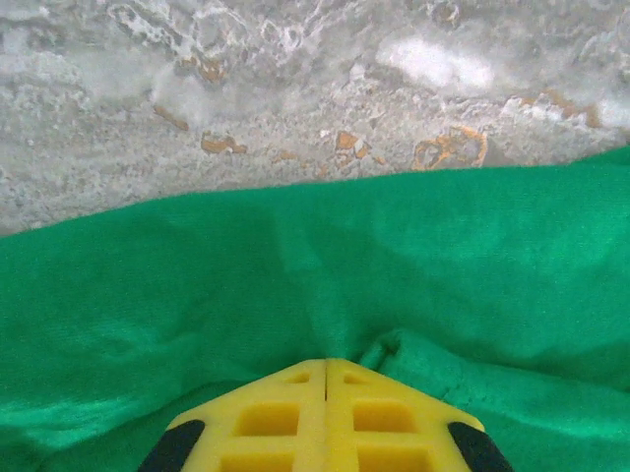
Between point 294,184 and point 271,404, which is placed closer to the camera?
point 271,404

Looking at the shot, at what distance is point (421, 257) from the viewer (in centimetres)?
9.4

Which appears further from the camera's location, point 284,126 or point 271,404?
point 284,126

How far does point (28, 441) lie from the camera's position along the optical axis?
91mm

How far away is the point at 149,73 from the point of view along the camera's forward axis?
0.327 feet

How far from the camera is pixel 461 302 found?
0.316 ft

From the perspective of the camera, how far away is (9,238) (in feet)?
0.299

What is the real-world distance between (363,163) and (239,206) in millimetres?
36

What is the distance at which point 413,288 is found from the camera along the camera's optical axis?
9.5 centimetres

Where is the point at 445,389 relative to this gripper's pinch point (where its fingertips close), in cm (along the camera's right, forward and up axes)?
(3.0, 0.3, -0.3)

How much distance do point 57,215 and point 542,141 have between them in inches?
5.31

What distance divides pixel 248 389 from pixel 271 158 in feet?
0.192

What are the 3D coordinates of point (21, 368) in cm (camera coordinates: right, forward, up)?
(-6.9, 8.8, -3.0)

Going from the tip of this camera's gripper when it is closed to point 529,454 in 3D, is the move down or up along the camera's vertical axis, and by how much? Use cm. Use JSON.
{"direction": "down", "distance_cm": 2.1}

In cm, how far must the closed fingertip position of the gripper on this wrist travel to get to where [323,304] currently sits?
1.9

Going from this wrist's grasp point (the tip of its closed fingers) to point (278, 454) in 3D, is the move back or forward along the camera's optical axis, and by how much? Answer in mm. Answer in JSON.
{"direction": "back", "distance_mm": 35}

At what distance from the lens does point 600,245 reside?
3.81 inches

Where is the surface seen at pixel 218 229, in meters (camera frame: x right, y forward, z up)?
(-0.024, 0.092, 0.002)

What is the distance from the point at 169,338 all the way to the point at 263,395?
0.109 feet

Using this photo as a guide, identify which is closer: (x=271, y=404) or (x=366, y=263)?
(x=271, y=404)

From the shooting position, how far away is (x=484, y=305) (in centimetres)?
9.7

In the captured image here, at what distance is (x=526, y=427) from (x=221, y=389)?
0.078 meters

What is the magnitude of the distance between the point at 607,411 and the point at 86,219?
0.139 meters

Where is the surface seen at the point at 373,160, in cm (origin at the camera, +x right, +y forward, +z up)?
(1.5, 10.6, 2.1)

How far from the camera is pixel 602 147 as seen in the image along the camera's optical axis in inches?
4.40
